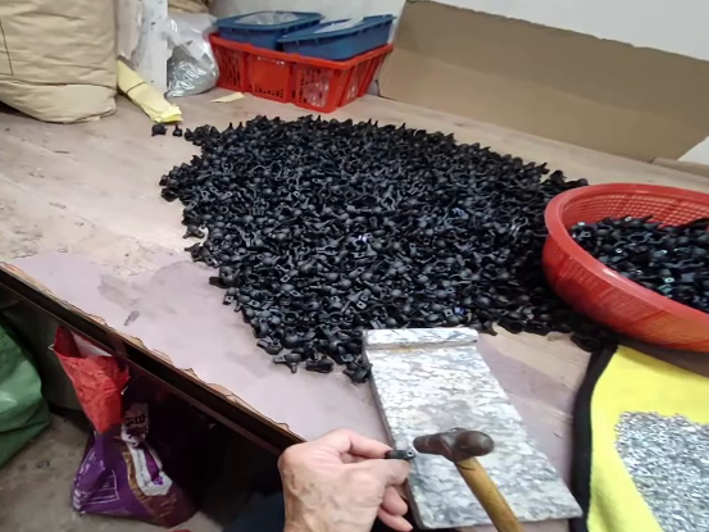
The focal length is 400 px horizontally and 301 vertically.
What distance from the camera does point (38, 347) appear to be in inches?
24.95

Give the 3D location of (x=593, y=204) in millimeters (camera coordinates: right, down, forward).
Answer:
(261, -80, 598)

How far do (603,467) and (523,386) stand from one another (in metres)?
0.101

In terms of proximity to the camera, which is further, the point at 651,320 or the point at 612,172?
the point at 612,172

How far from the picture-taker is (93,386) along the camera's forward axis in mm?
437

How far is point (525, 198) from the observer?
27.77 inches

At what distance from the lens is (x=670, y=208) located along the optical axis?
63.1 centimetres

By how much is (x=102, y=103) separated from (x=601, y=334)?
0.905m

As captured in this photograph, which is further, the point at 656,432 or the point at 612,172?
the point at 612,172

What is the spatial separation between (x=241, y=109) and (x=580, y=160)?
64.2 cm

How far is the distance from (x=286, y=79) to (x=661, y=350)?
0.851 m

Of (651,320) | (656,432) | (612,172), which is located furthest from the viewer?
(612,172)

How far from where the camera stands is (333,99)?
3.074 feet

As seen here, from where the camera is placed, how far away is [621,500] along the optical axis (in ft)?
0.991

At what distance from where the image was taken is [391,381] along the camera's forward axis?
35.5 cm

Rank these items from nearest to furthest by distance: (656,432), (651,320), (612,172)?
1. (656,432)
2. (651,320)
3. (612,172)

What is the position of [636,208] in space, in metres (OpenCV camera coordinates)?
(0.319, -0.074, 0.630)

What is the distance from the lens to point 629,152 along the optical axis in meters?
1.003

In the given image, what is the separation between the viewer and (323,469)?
22.8cm

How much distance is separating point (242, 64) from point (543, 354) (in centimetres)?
90.5

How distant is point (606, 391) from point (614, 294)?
0.116 m

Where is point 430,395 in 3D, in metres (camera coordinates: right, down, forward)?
(0.064, 0.149, 0.352)
